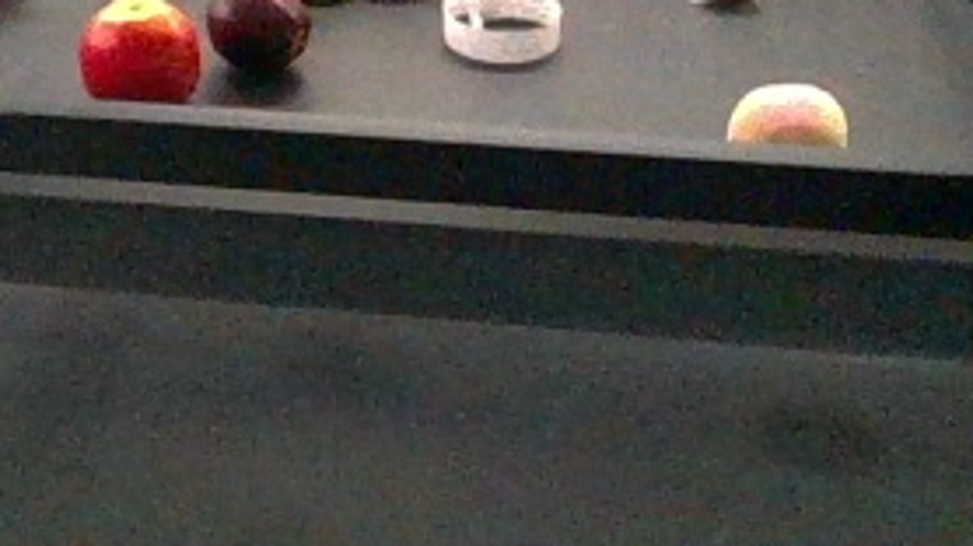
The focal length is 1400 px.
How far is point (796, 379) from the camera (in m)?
0.783
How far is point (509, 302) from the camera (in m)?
0.829
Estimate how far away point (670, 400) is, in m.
0.772
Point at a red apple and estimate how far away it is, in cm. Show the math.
Position in the image: (138, 43)
Opposite edges: (82, 44), (197, 51)
Apparent size = √((197 − 82)² + (51 − 44)²) = 115 px
Real size ≈ 8.9 cm
Distance = focal length × real size / apparent size = 1400 × 8.9 / 115 = 108.3 cm
